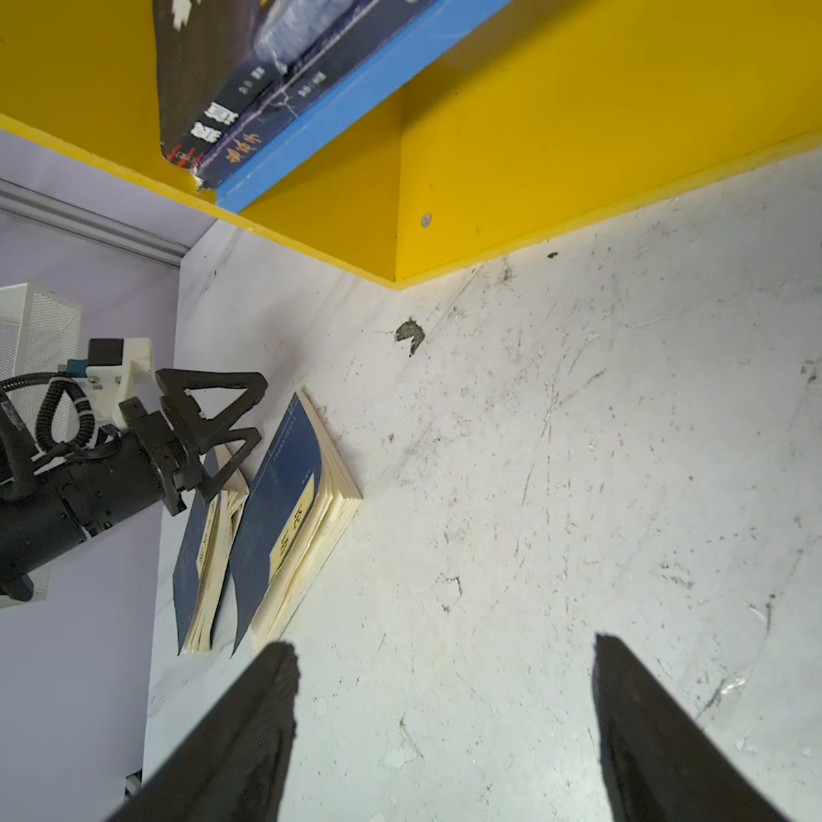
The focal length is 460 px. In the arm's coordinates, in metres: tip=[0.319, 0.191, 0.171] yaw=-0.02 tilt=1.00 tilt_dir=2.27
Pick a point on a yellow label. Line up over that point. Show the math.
Yellow label: at (305, 498)
Spot straight below the gripper: (684, 579)
Offset right in the image ≈ -0.269 m
Offset up in the image ≈ 0.037 m
Image right, in the arm's axes = (cos(yaw), sin(yaw)) = (cos(-0.02), sin(-0.02)) = (1.000, -0.020)
Image up, in the arm's axes = (-sin(yaw), cos(yaw)) = (0.020, 1.000)
Move = offset right × image right + offset up × image up = -0.269 × (1.000, -0.020) + 0.037 × (0.020, 1.000) = (-0.268, 0.042) m
Target = tip + move = (0.319, 0.191) + (-0.268, 0.042) = (0.051, 0.233) m
Distance to move = √((-0.268)² + 0.042²) = 0.271 m
Lined up to begin with (within 0.02 m)? 0.271 ≥ 0.02, so no
